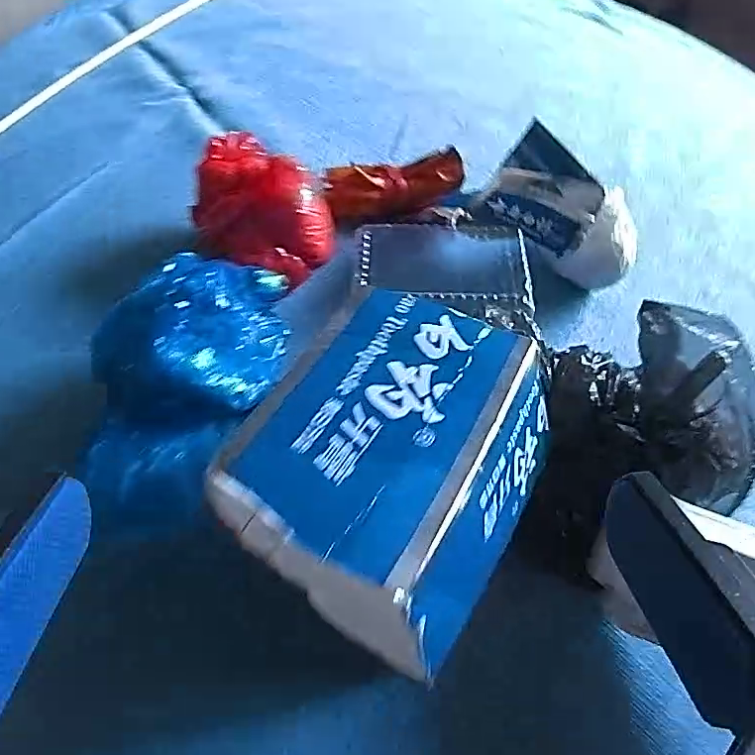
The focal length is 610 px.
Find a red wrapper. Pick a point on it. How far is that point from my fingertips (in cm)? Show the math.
Where the fingertips would meet: pixel (342, 461), depth: about 13.1 cm
Red wrapper: pixel (259, 210), depth: about 28.2 cm
Forward = object depth - fingertip depth = 28.2 - 13.1 = 15.1 cm
Right of the fingertips: about -3.9 cm
Down from the fingertips: about -7.8 cm
Total distance = sqrt(forward^2 + right^2 + down^2) = sqrt(15.1^2 + (-3.9)^2 + (-7.8)^2) = 17.4 cm
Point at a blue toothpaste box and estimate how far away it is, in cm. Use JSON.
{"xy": [380, 479], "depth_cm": 14.0}
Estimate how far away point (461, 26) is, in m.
0.499
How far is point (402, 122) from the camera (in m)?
0.395
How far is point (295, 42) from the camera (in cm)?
48.0
